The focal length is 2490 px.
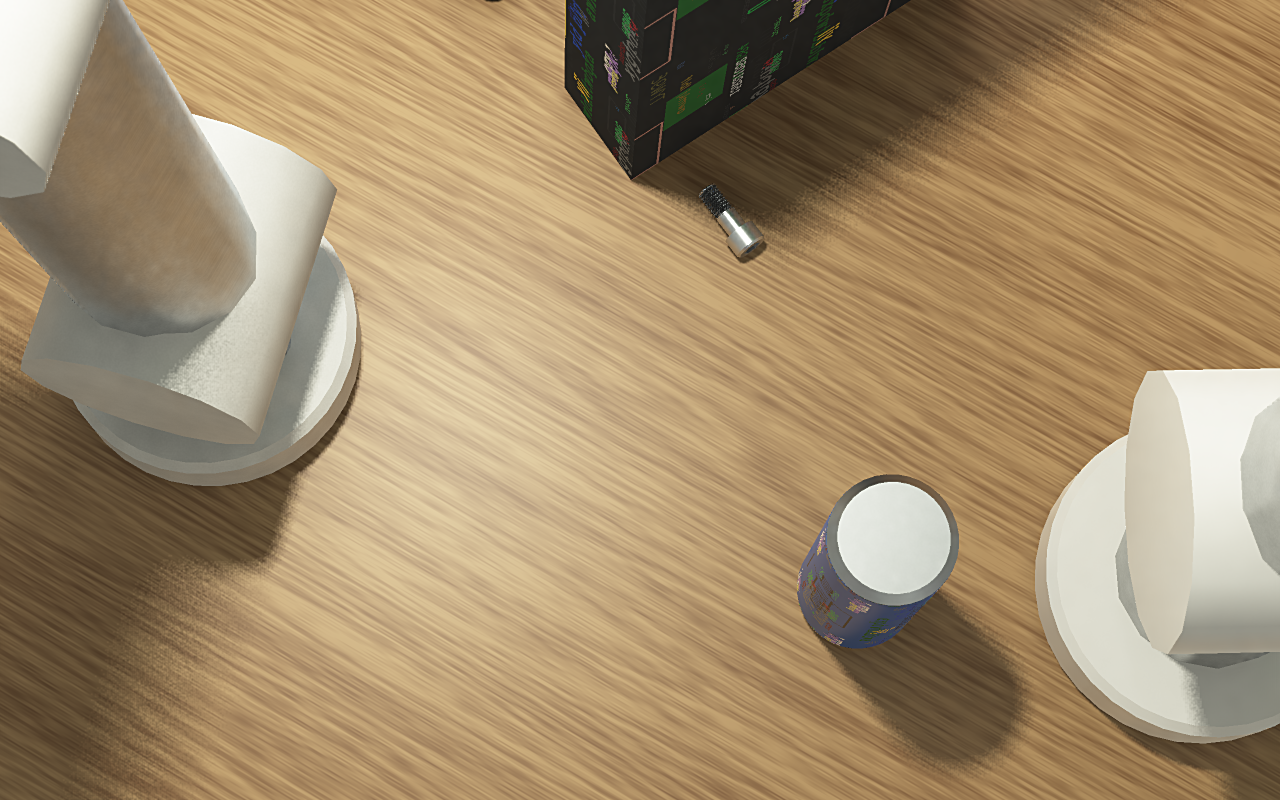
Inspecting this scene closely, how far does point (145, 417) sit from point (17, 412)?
0.107m

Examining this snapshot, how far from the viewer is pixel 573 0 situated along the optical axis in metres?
1.051

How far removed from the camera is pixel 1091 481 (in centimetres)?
109.5

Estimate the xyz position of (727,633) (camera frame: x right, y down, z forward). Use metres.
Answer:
(0.039, 0.104, 1.110)

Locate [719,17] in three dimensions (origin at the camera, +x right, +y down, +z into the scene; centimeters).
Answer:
(3.3, -15.7, 102.2)

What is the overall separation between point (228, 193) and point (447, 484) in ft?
0.739

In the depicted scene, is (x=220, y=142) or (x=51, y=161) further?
(x=220, y=142)

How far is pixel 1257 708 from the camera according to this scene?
1.074 meters

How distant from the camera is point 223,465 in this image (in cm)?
108.6

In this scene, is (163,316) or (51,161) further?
(163,316)

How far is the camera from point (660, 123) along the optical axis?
3.622ft

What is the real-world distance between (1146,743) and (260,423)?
41.5cm

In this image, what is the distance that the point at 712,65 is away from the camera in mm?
1075

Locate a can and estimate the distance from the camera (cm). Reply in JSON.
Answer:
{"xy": [877, 560], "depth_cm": 98.3}

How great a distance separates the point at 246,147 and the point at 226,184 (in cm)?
6.1

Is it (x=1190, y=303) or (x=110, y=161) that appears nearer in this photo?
(x=110, y=161)

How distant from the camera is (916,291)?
1.149 m

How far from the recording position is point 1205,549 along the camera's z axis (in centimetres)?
88.7
